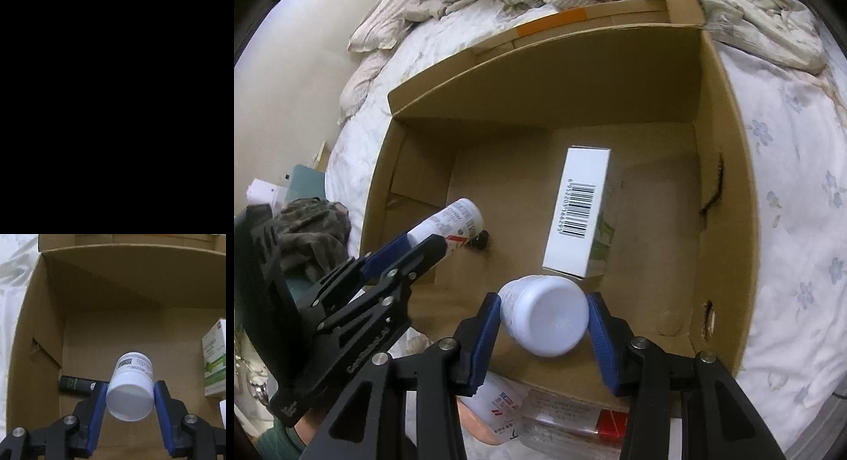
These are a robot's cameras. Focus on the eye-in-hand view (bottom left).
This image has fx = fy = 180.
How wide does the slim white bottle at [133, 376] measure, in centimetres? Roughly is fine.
3 centimetres

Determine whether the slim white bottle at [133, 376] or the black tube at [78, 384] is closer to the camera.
The slim white bottle

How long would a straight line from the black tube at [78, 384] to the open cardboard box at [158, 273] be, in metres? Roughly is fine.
0.15 metres

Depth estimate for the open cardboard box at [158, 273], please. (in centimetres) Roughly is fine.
18 centimetres

